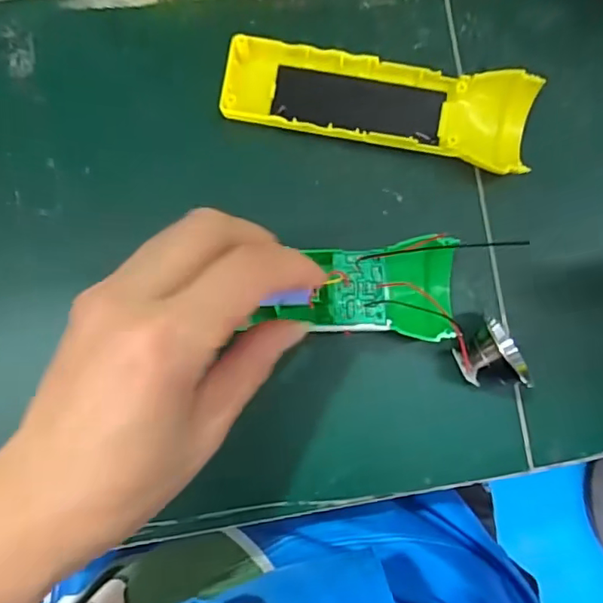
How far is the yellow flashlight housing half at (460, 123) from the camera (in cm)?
28.4
